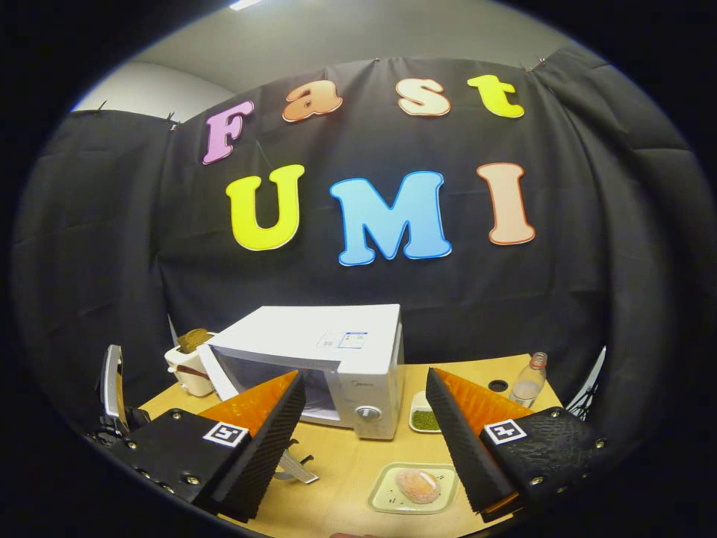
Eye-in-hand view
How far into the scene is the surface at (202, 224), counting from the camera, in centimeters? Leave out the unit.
76.0
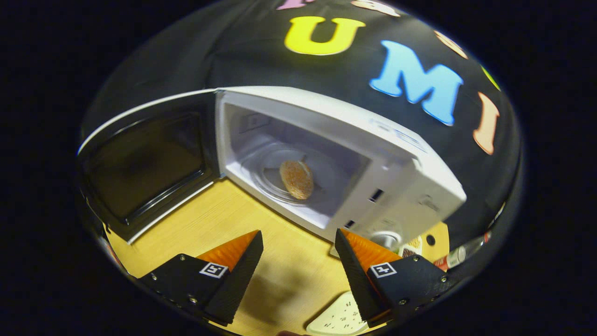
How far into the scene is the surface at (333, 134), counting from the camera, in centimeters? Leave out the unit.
15.3
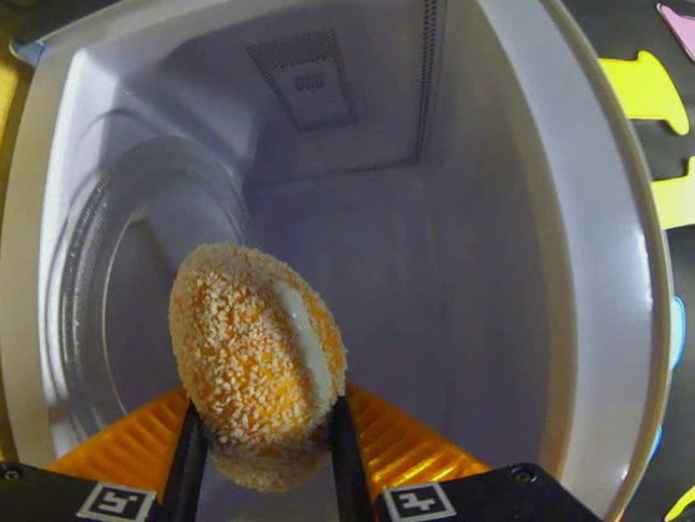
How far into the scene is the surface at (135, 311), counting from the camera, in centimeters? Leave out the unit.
16.3
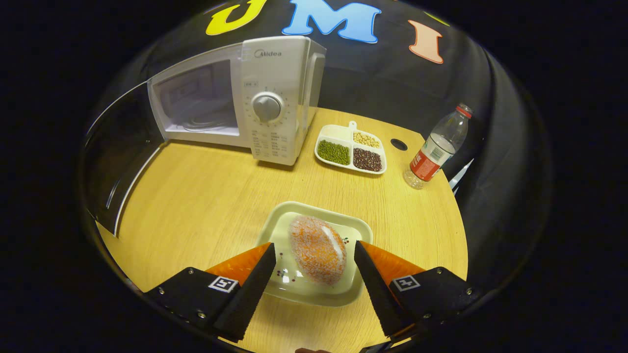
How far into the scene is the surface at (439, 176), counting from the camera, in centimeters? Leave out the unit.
33.5
